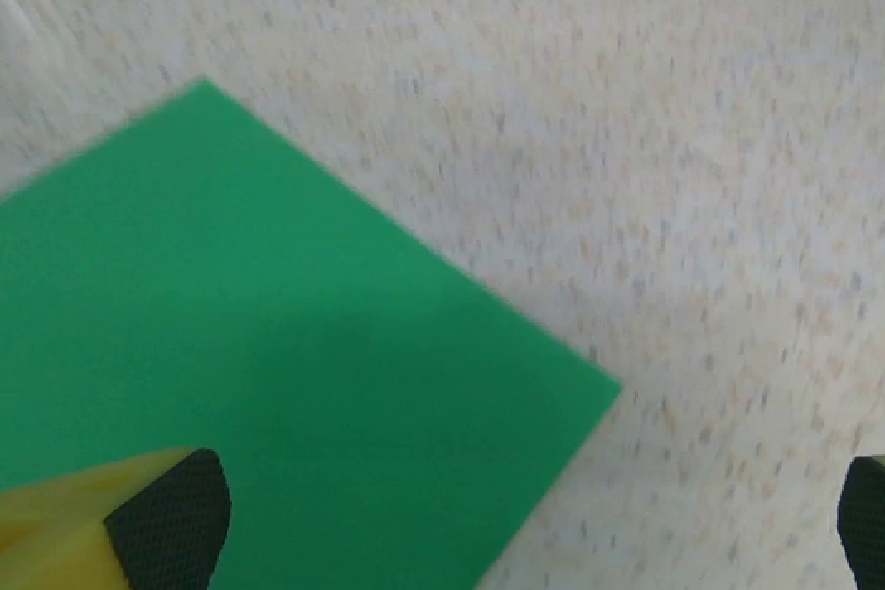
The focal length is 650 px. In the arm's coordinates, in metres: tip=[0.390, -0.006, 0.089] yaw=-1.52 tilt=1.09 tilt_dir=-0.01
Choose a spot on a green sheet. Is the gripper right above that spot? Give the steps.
Green sheet: at (198, 290)
Where the gripper would land: (492, 574)
Gap right in the picture ~ -0.091 m
Gap up in the picture ~ 0.074 m
Picture right, in the arm's axes = (cos(yaw), sin(yaw)) = (cos(-1.52), sin(-1.52)) = (0.051, -0.999)
Picture up, in the arm's axes = (-sin(yaw), cos(yaw)) = (0.999, 0.051)
Move = gap right * picture right + gap up * picture up = -0.091 * (0.051, -0.999) + 0.074 * (0.999, 0.051) = (0.069, 0.095) m
New position = tip + move = (0.390, -0.006) + (0.069, 0.095) = (0.459, 0.089) m
Distance to move = sqrt(0.069**2 + 0.095**2) = 0.117 m
Lined up (within 0.02 m)? 0.117 >= 0.02, so no
